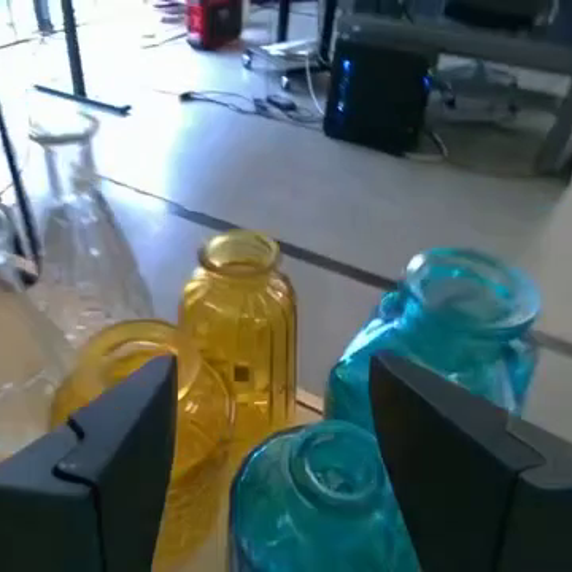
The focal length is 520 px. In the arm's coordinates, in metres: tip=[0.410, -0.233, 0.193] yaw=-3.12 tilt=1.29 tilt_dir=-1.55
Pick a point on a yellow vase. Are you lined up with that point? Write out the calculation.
Yellow vase: pixel (115, 351)
Going straight down, the gripper lands at: (263, 539)
Gap right in the image ≈ -0.052 m
Gap up in the image ≈ 0.062 m
Image right, in the arm's axes = (cos(yaw), sin(yaw)) = (cos(-3.12), sin(-3.12)) = (-1.000, -0.022)
Image up, in the arm's axes = (-sin(yaw), cos(yaw)) = (0.022, -1.000)
Move = gap right * image right + gap up * image up = -0.052 * (-1.000, -0.022) + 0.062 * (0.022, -1.000) = (0.053, -0.061) m
Target = tip + move = (0.410, -0.233) + (0.053, -0.061) = (0.463, -0.294) m
Length of the move = sqrt(0.053^2 + (-0.061)^2) = 0.081 m
Lined up (within 0.02 m)? 0.081 >= 0.02, so no
